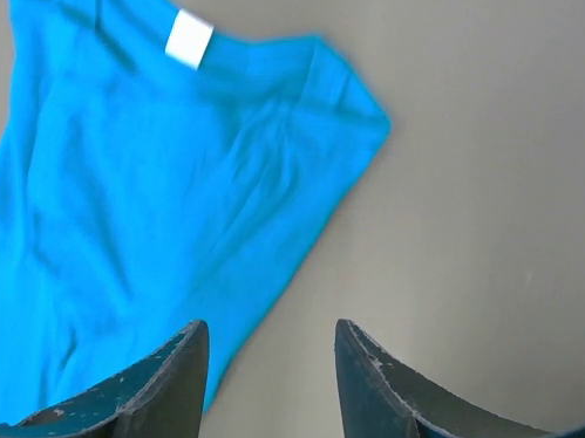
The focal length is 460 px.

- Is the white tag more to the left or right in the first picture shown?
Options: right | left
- left
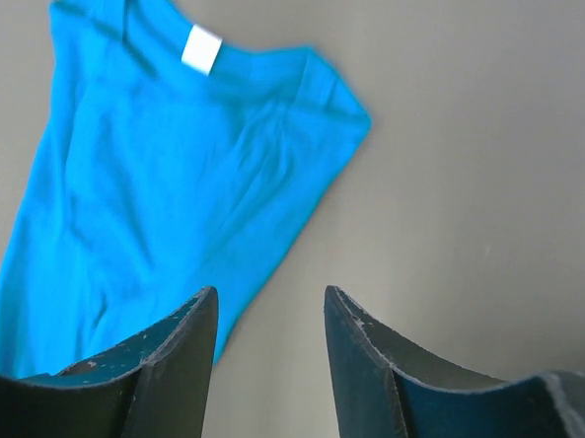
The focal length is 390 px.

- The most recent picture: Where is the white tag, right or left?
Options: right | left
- left
